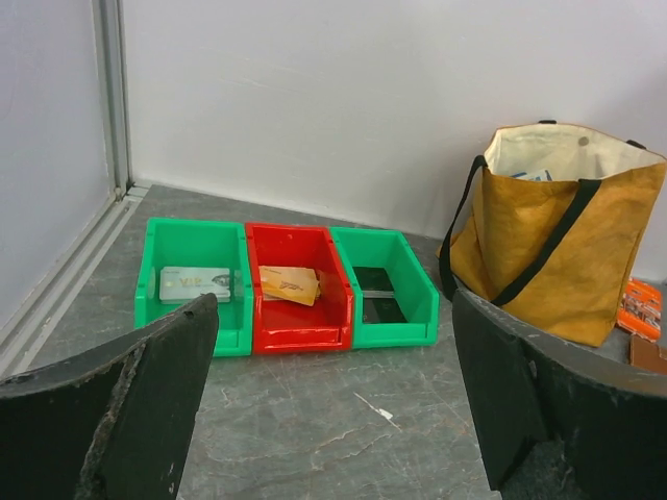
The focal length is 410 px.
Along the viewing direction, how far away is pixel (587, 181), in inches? 20 in
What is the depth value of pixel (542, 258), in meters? 0.57 m
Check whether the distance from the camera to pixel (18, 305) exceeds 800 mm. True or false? false
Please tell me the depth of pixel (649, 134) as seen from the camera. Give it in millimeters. 732 mm
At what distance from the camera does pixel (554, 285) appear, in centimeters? 61 cm
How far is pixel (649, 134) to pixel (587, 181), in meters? 0.35 m
